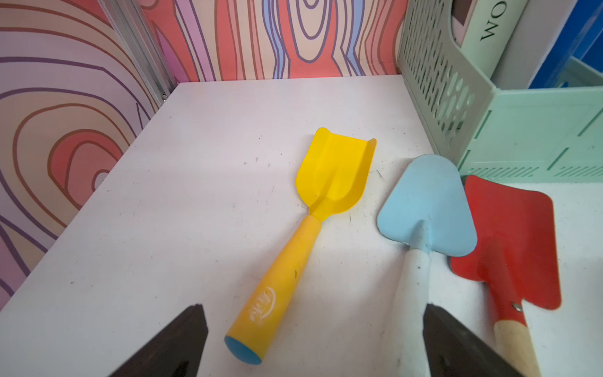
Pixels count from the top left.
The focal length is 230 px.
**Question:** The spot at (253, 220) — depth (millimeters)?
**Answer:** 219 mm, roughly.

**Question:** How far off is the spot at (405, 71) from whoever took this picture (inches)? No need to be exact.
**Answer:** About 14 in.

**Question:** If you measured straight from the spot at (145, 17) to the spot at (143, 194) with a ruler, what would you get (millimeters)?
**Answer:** My estimate is 291 mm.

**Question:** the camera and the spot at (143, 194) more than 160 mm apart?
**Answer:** Yep

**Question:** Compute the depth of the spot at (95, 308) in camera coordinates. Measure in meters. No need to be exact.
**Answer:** Somewhere near 0.18 m.

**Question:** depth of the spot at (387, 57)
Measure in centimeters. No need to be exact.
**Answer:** Approximately 38 cm.

